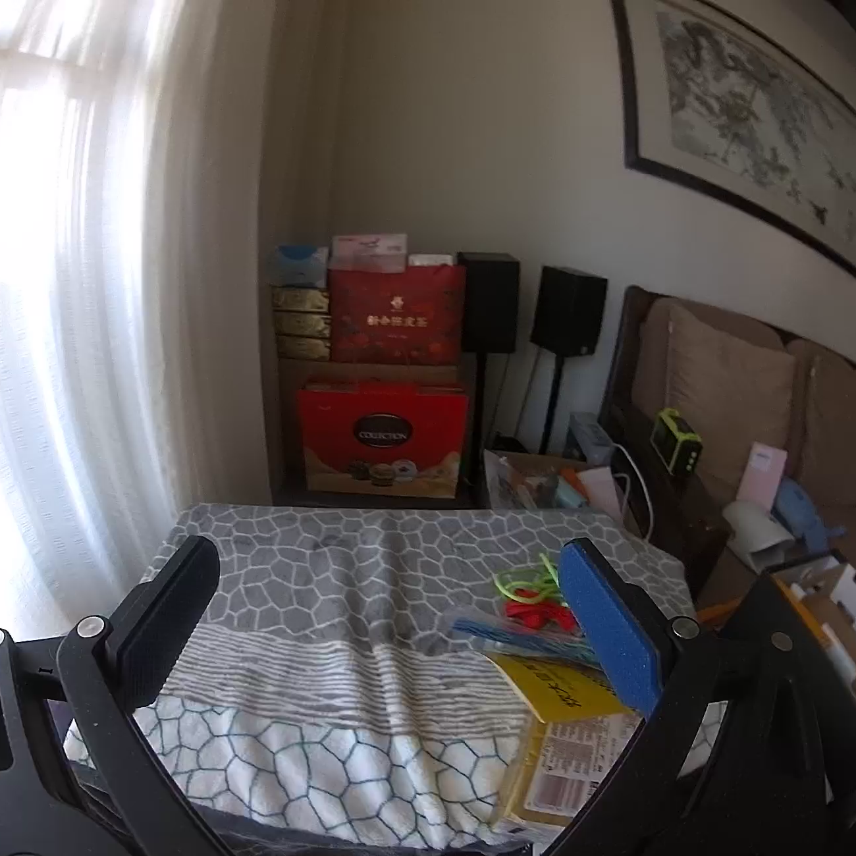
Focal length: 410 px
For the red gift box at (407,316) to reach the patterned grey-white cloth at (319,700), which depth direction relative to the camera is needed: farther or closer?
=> Closer.
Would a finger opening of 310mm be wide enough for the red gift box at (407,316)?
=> Yes.
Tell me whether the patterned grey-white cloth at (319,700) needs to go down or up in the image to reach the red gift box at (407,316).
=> Up.
